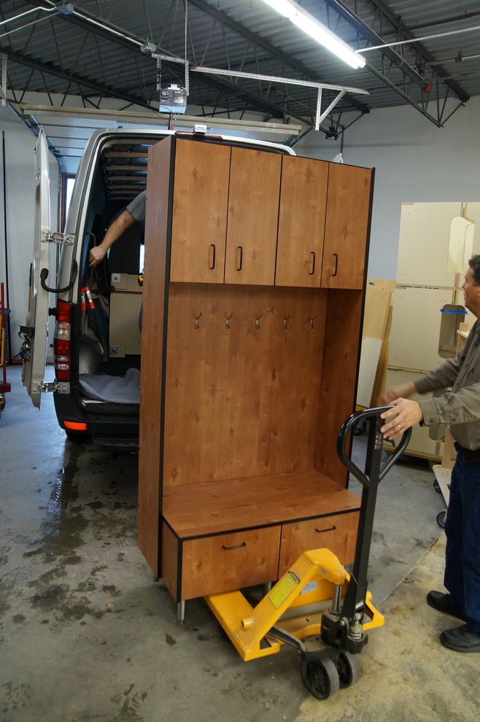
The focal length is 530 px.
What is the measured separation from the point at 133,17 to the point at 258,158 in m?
4.56

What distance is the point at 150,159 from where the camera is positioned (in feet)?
8.49

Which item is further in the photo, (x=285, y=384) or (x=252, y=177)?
(x=285, y=384)

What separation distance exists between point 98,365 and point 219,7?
3.98 m

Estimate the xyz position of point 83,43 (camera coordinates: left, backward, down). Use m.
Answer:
(1.81, -6.12, -3.67)

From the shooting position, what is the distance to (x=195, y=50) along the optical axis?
6734 millimetres

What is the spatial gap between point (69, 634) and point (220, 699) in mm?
745

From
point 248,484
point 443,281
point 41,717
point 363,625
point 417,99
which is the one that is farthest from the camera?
point 417,99

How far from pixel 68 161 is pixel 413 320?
5.54 m

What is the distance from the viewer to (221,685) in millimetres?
2090

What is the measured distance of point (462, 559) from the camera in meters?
2.46

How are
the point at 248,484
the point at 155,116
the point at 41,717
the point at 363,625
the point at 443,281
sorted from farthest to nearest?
the point at 443,281 → the point at 155,116 → the point at 248,484 → the point at 363,625 → the point at 41,717

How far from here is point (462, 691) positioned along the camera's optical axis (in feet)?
7.05

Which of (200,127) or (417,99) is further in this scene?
(417,99)

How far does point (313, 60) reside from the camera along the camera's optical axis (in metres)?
6.81

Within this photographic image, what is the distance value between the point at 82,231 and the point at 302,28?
2785 millimetres

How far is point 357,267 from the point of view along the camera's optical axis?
2850 mm

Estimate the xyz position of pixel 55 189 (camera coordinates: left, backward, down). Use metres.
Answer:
(2.94, -8.43, -2.72)

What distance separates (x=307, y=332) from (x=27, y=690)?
7.16ft

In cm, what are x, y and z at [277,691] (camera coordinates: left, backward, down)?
(-15, -209, 130)

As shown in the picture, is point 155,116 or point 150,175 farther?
point 155,116

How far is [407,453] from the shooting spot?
4.95 m

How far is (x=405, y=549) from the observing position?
3.29 meters
